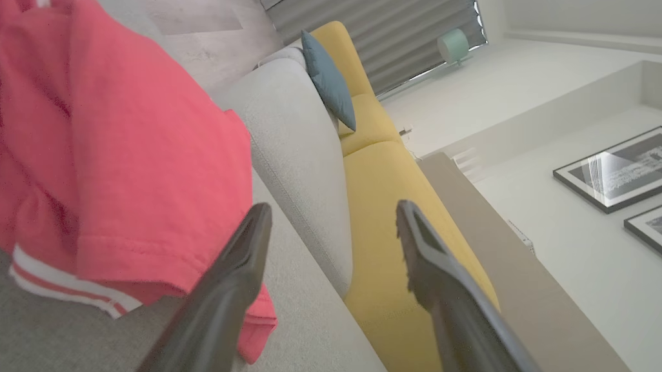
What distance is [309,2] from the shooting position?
3.34 meters

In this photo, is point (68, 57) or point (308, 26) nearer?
point (68, 57)

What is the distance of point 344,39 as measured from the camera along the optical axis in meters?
2.77

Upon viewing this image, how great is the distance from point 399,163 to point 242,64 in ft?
3.70

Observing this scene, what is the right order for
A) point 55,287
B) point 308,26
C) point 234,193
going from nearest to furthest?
point 55,287 → point 234,193 → point 308,26

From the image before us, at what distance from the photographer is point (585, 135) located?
1.90 meters

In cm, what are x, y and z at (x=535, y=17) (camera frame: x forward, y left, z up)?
(295.0, -196.9, 163.3)

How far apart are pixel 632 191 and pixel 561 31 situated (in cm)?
202.2

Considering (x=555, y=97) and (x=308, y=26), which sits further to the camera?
(x=308, y=26)

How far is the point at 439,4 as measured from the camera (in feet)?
11.10

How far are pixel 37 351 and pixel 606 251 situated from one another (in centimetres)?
170.1

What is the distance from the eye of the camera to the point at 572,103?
1901mm

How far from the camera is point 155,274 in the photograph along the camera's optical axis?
0.420 ft

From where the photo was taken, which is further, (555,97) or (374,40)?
(374,40)

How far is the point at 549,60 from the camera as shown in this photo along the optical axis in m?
2.41

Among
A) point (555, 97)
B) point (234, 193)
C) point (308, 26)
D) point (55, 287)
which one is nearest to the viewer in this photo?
point (55, 287)

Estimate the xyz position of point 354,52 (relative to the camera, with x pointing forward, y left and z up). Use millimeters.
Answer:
(2853, -215, 1216)

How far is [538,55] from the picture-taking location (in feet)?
8.48

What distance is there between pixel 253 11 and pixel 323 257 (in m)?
2.65

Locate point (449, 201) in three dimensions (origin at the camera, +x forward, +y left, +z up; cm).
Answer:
(156.9, -59.0, -7.7)

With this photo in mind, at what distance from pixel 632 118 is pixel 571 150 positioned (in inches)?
17.23

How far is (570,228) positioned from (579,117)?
3.063 ft

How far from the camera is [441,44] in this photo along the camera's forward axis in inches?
123.41
